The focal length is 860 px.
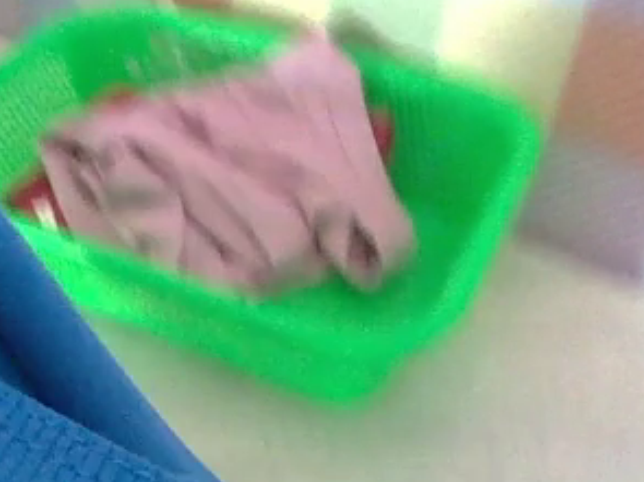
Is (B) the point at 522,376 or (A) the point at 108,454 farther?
(B) the point at 522,376

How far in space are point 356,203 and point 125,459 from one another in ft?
1.626

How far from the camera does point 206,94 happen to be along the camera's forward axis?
0.630 metres

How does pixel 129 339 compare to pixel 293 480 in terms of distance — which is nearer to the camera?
pixel 293 480

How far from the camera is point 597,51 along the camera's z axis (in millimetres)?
564

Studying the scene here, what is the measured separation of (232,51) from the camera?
65.8 centimetres

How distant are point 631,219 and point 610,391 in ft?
0.412

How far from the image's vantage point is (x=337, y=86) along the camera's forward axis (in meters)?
0.614

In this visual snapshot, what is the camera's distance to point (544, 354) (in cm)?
56.7

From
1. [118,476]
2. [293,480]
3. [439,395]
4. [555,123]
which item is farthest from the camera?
[555,123]

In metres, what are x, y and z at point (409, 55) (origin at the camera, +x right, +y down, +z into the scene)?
(0.058, -0.129, 0.634)

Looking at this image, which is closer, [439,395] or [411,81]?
[439,395]

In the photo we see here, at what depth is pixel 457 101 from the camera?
0.606 metres

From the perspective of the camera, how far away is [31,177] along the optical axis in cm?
60.3

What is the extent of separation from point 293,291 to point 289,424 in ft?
0.350

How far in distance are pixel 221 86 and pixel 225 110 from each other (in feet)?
0.074

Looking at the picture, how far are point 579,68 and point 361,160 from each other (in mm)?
143

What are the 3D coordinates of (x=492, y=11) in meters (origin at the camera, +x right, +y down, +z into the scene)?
(0.105, -0.144, 0.586)

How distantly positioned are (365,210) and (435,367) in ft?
0.365

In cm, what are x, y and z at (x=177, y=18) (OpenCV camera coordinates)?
(-11.1, -17.0, 66.8)

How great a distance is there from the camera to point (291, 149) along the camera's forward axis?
0.602 m

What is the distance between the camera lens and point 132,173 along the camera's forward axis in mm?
565

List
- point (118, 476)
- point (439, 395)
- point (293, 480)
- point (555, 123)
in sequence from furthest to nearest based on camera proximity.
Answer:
point (555, 123) > point (439, 395) > point (293, 480) > point (118, 476)
